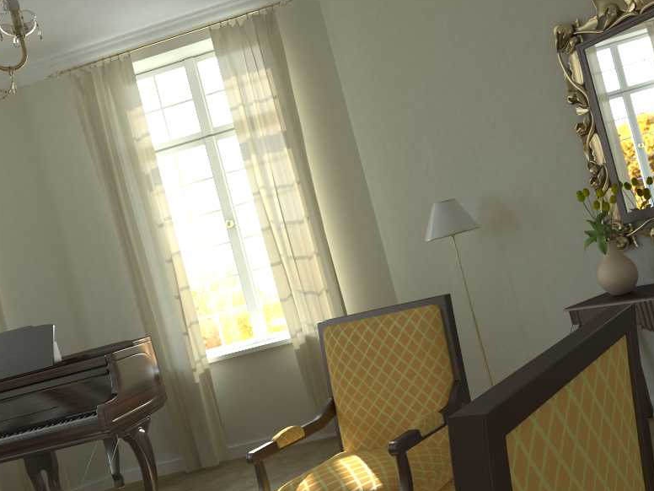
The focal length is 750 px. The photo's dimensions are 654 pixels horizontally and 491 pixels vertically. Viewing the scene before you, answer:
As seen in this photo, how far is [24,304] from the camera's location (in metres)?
6.22

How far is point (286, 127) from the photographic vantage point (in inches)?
234

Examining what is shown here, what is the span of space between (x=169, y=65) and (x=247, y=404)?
299 cm

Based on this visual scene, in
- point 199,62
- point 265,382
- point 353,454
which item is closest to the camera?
point 353,454

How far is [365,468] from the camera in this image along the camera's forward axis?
8.59ft

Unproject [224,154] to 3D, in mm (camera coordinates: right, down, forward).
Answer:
(-885, -784, 6535)

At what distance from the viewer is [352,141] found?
602 cm

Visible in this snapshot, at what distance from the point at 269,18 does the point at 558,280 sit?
3061 mm

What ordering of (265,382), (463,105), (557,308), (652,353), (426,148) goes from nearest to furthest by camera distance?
(652,353), (557,308), (463,105), (426,148), (265,382)

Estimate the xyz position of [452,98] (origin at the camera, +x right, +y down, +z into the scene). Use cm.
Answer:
(86, -100, 510)

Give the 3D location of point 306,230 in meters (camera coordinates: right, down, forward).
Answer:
(-0.16, -0.12, 5.91)

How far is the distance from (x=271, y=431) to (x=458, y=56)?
330 centimetres

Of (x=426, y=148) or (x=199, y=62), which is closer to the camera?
(x=426, y=148)

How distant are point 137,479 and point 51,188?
2.57 m

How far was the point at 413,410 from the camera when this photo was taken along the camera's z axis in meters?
2.88

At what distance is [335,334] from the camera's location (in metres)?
3.14

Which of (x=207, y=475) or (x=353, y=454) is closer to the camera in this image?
(x=353, y=454)

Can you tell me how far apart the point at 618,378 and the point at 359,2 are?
4905 mm

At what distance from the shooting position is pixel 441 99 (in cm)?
519

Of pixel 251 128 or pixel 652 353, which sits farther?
pixel 251 128

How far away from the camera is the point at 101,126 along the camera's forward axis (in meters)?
6.23

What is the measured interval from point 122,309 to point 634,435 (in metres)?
5.57

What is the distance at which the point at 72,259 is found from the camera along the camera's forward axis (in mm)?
6436
